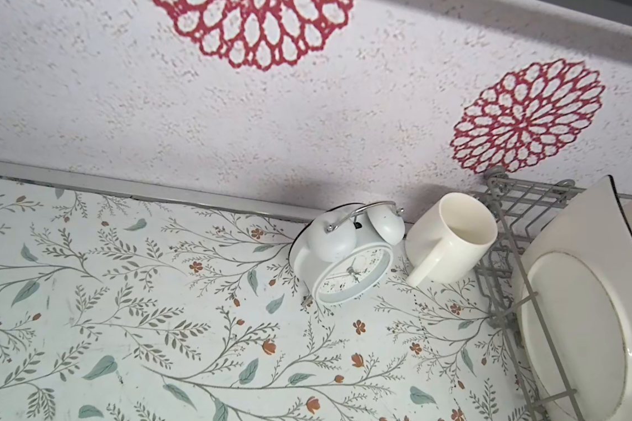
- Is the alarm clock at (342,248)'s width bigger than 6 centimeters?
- Yes.
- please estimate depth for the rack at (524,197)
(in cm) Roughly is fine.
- About 53 centimeters.
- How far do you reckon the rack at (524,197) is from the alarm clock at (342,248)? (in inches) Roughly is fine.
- It's about 14 inches.
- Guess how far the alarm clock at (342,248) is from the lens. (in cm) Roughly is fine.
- I'd say 35 centimeters.
